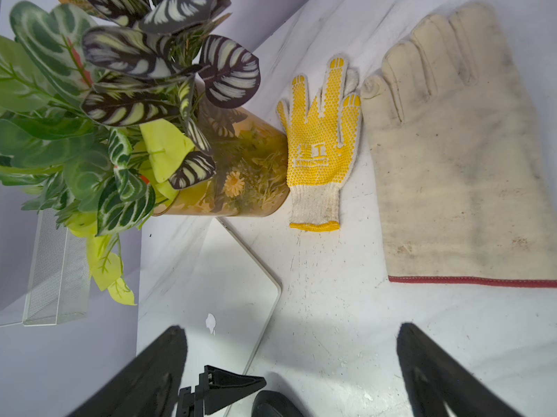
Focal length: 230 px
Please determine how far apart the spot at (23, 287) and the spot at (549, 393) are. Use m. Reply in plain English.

Best guess: 0.917 m.

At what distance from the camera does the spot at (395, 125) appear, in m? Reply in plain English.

It's about 0.247 m away.

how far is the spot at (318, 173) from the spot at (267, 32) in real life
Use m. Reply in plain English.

Estimated: 0.325 m.

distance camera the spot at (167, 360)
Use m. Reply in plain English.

The camera is 0.086 m from the spot at (167, 360).

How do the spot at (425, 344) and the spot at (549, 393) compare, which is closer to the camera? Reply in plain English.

That would be the spot at (425, 344).

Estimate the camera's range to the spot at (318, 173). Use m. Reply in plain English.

The depth is 0.318 m.

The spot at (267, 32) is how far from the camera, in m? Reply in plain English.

About 0.461 m.

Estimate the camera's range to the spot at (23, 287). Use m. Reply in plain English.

The spot at (23, 287) sits about 0.593 m away.

